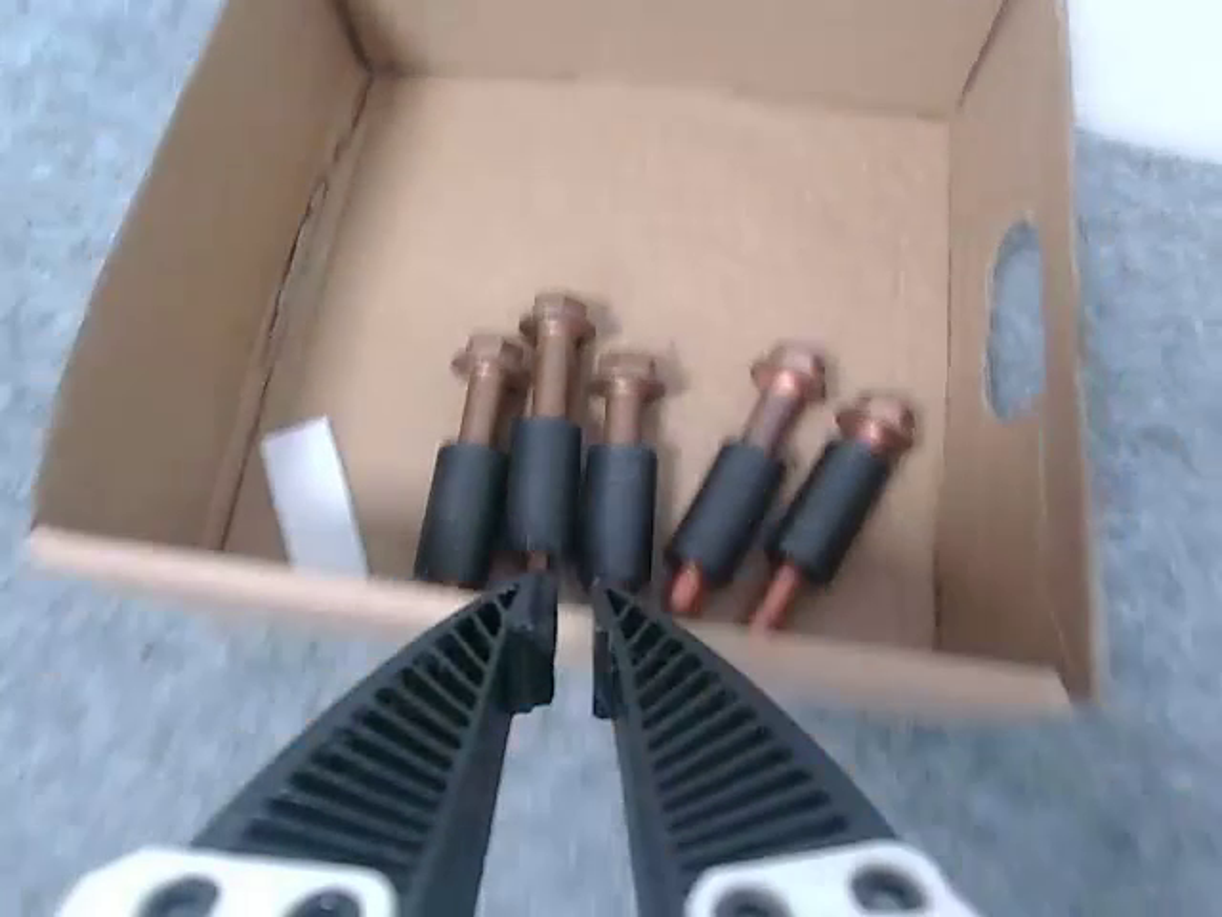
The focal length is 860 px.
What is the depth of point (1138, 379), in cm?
23.8
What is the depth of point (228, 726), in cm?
20.8
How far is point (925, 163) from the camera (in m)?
0.260
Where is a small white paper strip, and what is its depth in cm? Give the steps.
Location: (316, 499)
Opposite edges: (277, 514), (350, 493)
Apparent size = sqrt((350 - 277)^2 + (514 - 493)^2) = 76 px
Real size: about 1.9 cm
Depth = focal length * real size / apparent size = 860 * 1.9 / 76 = 21.5 cm
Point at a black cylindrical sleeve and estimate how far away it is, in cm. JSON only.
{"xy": [543, 486], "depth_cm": 21.0}
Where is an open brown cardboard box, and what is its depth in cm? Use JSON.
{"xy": [193, 323], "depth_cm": 20.2}
